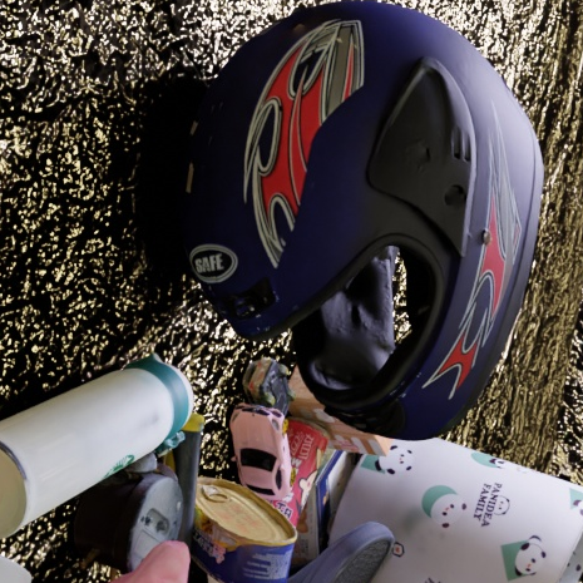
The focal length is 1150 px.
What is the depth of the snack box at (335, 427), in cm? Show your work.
Endpoints: (288, 380), (385, 456)
Physical size ≈ 12.9 cm
Size in pixels = √((385 − 288)² + (456 − 380)²) = 123 px
Distance from the camera = focal length × physical size ÷ size in pixels = 1150 × 12.9 ÷ 123 = 120.6 cm
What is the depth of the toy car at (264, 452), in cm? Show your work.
Endpoints: (253, 403), (266, 500)
Physical size ≈ 9.4 cm
Size in pixels = √((266 − 253)² + (500 − 403)²) = 98 px
Distance from the camera = focal length × physical size ÷ size in pixels = 1150 × 9.4 ÷ 98 = 110.3 cm
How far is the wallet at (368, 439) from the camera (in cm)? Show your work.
Endpoints: (377, 345), (379, 457)
Physical size ≈ 12.8 cm
Size in pixels = √((379 − 377)² + (457 − 345)²) = 112 px
Distance from the camera = focal length × physical size ÷ size in pixels = 1150 × 12.8 ÷ 112 = 131.4 cm
